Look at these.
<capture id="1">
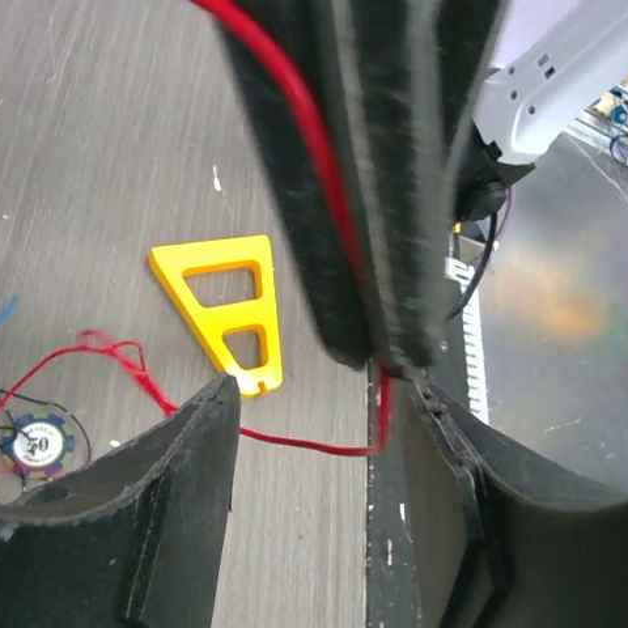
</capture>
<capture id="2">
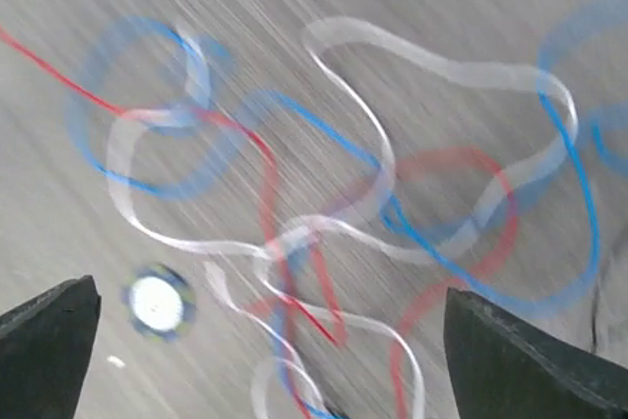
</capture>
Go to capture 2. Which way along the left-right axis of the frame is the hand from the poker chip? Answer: Right.
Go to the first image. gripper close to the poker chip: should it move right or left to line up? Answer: Left.
